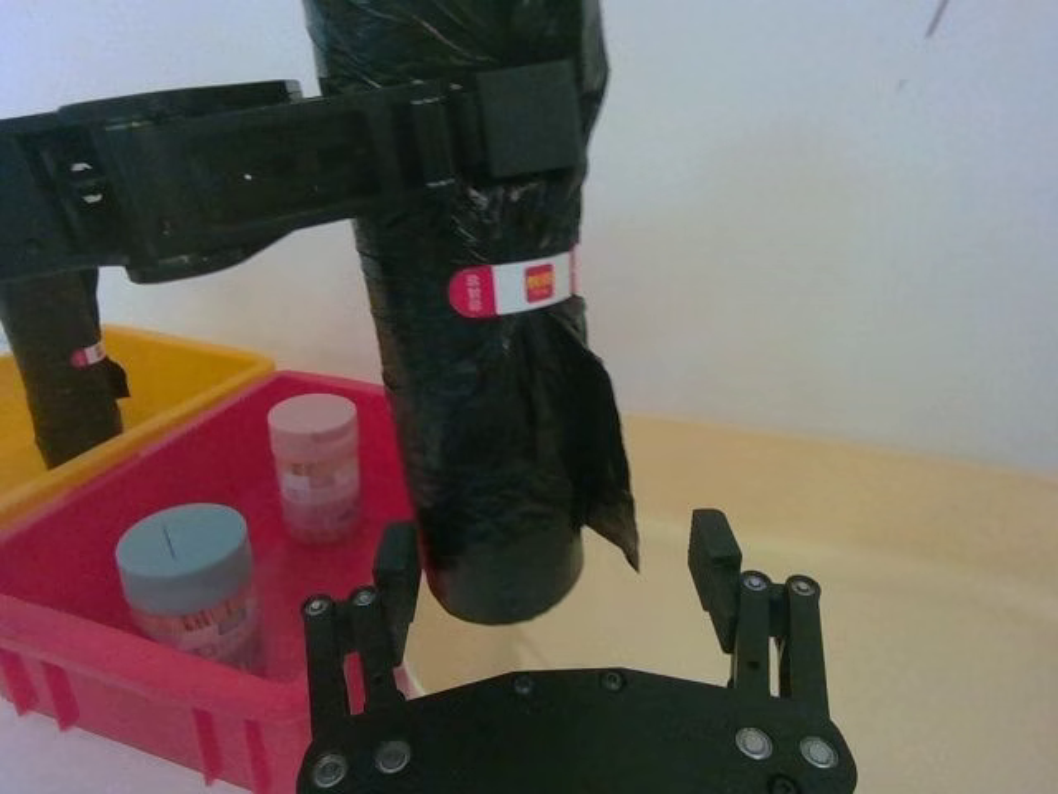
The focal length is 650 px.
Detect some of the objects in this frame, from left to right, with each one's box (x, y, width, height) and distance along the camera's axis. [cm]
- red plastic bin: [0, 372, 412, 422]; 23.3 cm
- yellow plastic bin: [0, 326, 274, 207]; 50.2 cm
- jar with pink lid: [268, 394, 92, 150]; 36.0 cm

